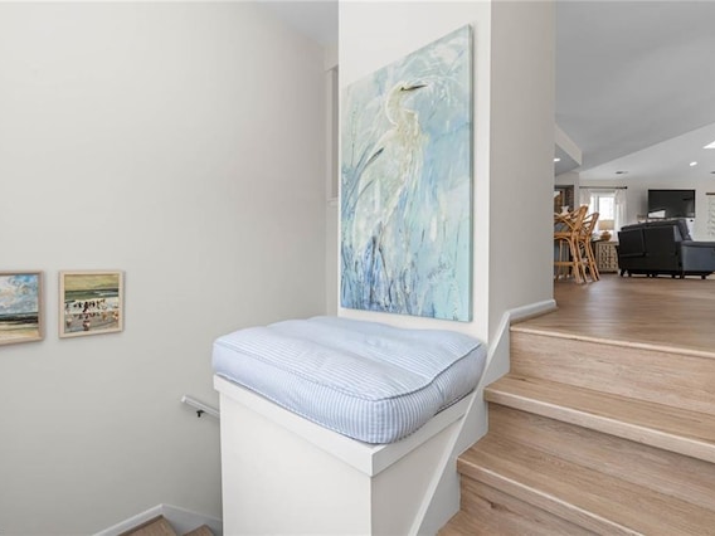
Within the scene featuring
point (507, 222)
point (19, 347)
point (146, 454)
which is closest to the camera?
point (507, 222)

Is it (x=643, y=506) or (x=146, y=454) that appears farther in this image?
(x=146, y=454)

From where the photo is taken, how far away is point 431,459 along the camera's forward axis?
107cm

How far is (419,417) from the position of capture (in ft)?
3.05

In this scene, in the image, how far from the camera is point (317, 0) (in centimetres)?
247

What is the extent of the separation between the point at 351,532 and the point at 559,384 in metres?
0.84

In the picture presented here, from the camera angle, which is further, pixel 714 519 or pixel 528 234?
pixel 528 234

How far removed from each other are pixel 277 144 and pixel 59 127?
4.13 ft

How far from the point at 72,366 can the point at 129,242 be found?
0.67 metres

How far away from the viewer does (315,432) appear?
3.25 ft

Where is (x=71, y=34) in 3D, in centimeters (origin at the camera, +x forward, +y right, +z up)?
(178, -138, 112)

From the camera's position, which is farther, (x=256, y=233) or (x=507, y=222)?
(x=256, y=233)

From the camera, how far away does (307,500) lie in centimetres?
104

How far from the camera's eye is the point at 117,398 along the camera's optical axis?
1.95m

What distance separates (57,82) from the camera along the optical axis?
5.71 ft

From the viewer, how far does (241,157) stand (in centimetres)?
245

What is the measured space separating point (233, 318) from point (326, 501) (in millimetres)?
1645

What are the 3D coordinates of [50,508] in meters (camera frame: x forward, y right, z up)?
(1.75, -1.45, -1.14)

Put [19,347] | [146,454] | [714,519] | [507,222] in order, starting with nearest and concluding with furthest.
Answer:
[714,519]
[507,222]
[19,347]
[146,454]

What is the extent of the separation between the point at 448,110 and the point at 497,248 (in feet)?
1.77

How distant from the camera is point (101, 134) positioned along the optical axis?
6.13 feet

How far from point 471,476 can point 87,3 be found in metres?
2.66

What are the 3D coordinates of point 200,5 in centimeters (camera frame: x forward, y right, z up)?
(224, -95, 159)
